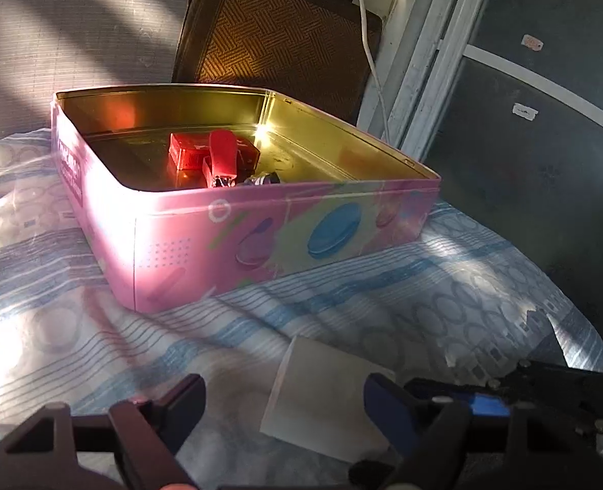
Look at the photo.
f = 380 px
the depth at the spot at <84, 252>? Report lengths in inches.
8.9 inches or so.
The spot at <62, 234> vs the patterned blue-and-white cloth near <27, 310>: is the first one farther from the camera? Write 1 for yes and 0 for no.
1
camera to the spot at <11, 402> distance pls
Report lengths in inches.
Close to 4.8 inches.
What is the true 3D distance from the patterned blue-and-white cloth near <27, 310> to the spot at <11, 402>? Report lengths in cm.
Straight line: 6.2 centimeters.
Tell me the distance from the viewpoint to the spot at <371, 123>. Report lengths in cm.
70.5 centimeters, roughly.
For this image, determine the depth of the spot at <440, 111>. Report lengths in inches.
Looks like 23.8 inches.
